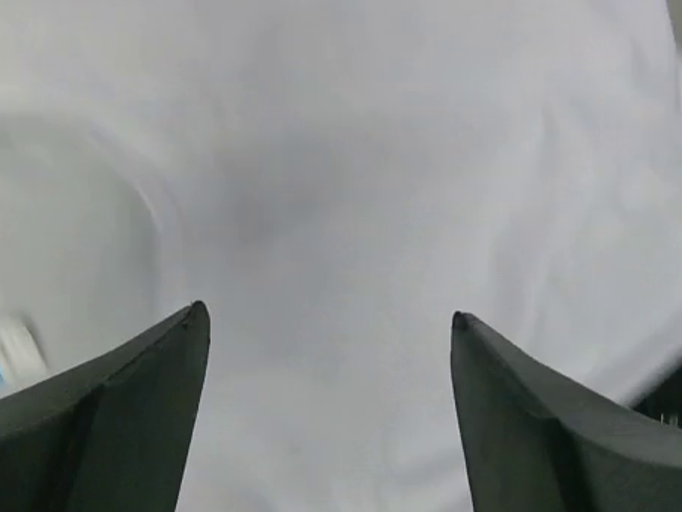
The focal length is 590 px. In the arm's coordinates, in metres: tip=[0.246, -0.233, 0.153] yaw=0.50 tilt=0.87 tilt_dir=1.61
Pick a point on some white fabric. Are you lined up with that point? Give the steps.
White fabric: at (415, 106)
Where the gripper would land if it went straight down: (202, 255)
Offset right in the picture ≈ 0.113 m
Offset up in the picture ≈ 0.073 m
Picture right, in the arm's axes = (cos(yaw), sin(yaw)) = (cos(0.50), sin(0.50)) = (0.878, 0.479)
Picture up, in the arm's axes = (-sin(yaw), cos(yaw)) = (-0.479, 0.878)
Move = offset right × picture right + offset up × picture up = 0.113 × (0.878, 0.479) + 0.073 × (-0.479, 0.878) = (0.064, 0.118) m
Target = tip + move = (0.246, -0.233) + (0.064, 0.118) = (0.310, -0.115) m
Distance to move = √(0.064² + 0.118²) = 0.134 m
Lined up (within 0.02 m)? 0.134 ≥ 0.02, so no
